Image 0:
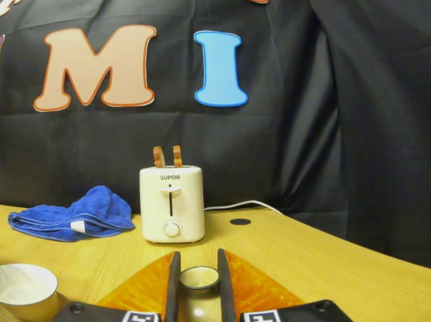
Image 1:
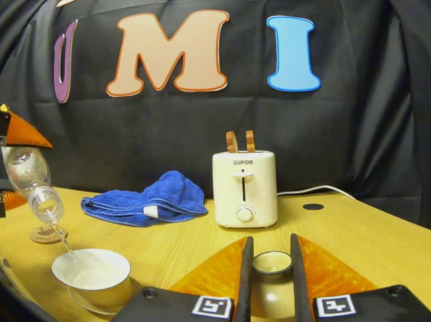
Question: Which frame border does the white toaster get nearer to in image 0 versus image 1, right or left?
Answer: Left.

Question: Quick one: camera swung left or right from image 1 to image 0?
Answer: Right.

